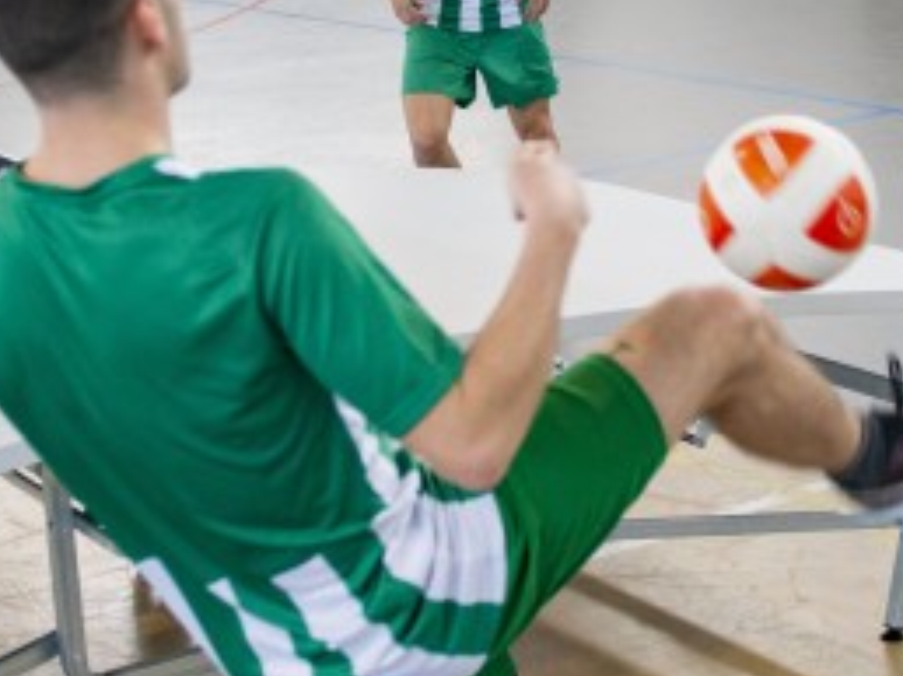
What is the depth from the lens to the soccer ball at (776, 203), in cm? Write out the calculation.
Edge pixels: (697, 203), (878, 203)
True size across the line of sight ≈ 29.1 cm
Size in pixels = 878 - 697 = 181 px
Focal length ≈ 2320 px
Distance from the camera = focal length · true size / size in pixels = 2320 · 29.1 / 181 = 373.0 cm
